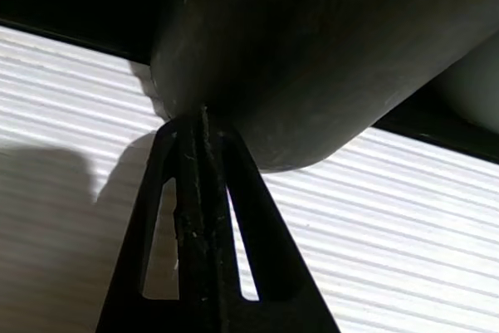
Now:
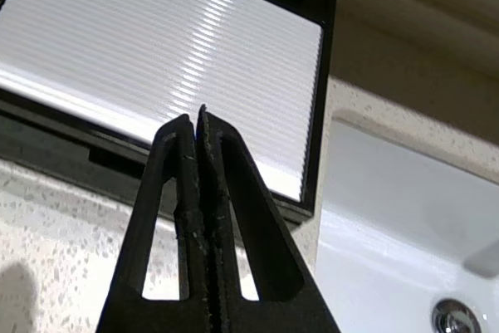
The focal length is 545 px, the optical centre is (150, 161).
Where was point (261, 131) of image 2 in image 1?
out of view
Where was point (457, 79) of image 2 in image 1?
out of view
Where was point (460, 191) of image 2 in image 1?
out of view
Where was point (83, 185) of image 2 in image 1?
out of view
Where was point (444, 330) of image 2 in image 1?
out of view
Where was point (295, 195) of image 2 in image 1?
out of view
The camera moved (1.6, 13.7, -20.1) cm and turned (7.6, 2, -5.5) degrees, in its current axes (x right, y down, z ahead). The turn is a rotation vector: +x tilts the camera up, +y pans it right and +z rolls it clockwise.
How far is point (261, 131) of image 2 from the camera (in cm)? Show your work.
Same point in image 1: out of view, so can't triangulate
Estimated depth ≈ 32.1 cm
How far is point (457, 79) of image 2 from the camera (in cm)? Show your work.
Same point in image 1: out of view, so can't triangulate
Estimated depth ≈ 49.7 cm
